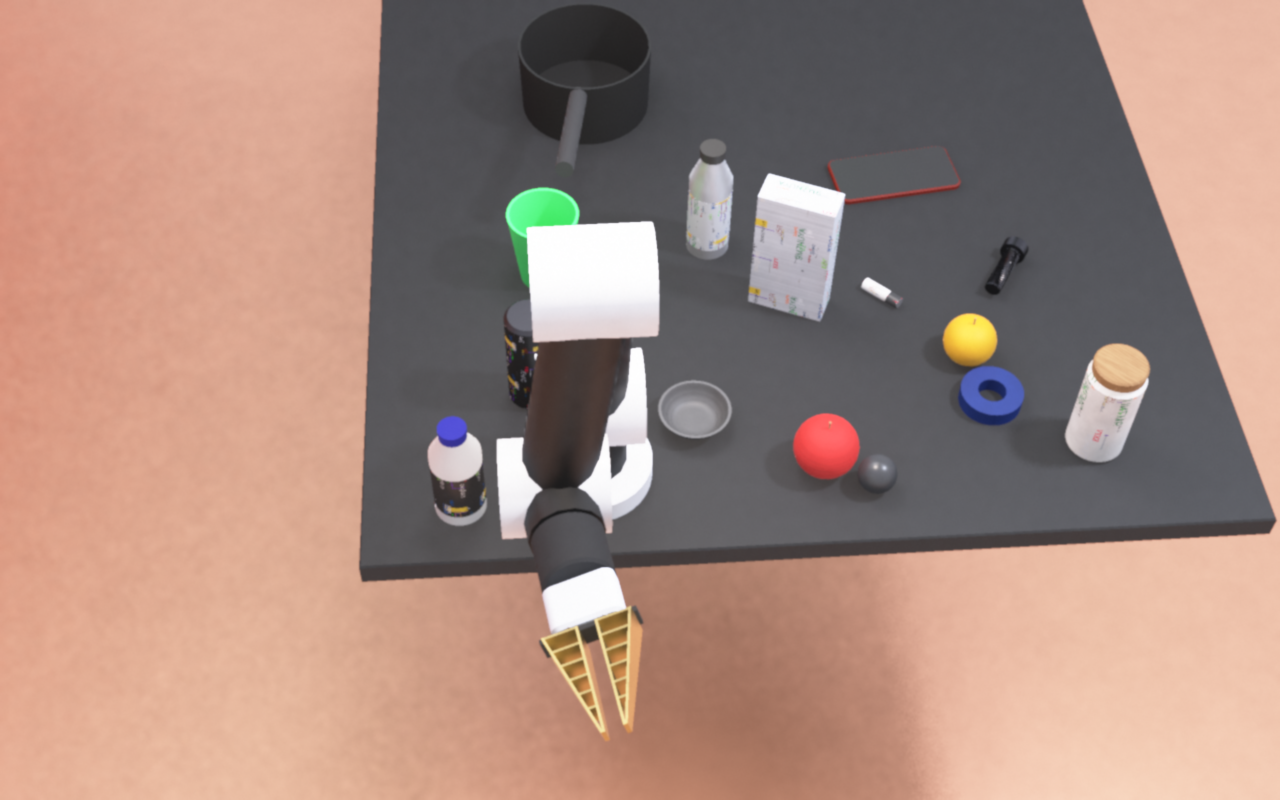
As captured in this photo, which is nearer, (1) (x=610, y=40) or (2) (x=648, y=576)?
(1) (x=610, y=40)

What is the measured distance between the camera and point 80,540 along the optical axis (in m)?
2.745

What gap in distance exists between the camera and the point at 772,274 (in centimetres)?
193.5

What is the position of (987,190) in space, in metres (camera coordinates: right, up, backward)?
(0.439, 0.264, -2.109)

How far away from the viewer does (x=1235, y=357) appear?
9.920 ft

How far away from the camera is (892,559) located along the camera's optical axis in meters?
2.742

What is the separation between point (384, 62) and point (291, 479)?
862mm

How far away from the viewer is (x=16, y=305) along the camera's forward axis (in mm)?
3064

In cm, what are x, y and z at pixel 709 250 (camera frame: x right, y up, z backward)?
(8.4, 18.0, -201.5)

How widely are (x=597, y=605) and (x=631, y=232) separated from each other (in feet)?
1.134

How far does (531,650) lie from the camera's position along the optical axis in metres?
2.627

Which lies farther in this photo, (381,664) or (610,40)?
(381,664)

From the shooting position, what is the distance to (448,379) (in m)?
1.905

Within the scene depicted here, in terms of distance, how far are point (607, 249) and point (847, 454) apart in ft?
1.564

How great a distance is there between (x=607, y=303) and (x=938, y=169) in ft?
2.743

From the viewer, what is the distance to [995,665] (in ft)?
8.599
